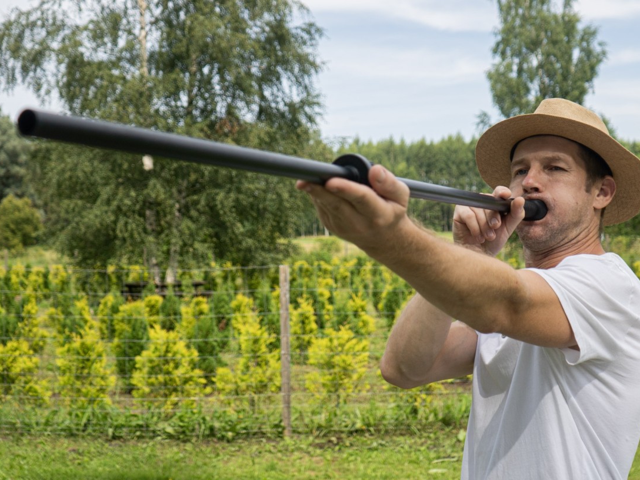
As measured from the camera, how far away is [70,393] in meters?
6.50

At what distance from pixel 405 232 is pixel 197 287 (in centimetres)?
1158

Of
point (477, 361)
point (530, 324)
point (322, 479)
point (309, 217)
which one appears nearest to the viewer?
point (530, 324)

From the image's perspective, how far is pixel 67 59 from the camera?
1500 cm

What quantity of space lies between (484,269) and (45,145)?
1672cm

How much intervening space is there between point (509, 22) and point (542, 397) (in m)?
25.9

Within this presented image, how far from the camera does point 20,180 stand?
50.7 m

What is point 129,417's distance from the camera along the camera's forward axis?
6.21 metres

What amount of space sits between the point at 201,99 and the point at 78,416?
1083 centimetres

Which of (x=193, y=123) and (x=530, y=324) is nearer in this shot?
(x=530, y=324)

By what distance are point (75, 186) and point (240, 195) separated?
3.83 metres

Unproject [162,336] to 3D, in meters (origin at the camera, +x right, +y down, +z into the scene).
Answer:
(-1.59, 0.98, 6.55)

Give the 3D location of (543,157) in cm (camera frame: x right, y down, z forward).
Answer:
(57, -21, 167)

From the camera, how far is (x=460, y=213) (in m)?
1.42

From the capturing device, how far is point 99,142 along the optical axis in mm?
658

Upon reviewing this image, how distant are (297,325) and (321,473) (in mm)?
2763

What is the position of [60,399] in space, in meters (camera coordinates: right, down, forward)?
(-2.59, 1.60, 6.49)

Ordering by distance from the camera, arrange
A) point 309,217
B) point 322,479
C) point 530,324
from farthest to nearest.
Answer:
point 309,217 → point 322,479 → point 530,324

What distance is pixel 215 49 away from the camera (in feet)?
49.1

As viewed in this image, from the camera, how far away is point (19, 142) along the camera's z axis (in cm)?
4851

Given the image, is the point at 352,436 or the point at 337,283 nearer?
the point at 352,436

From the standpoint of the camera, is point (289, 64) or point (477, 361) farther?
point (289, 64)

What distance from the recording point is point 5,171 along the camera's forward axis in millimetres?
49164
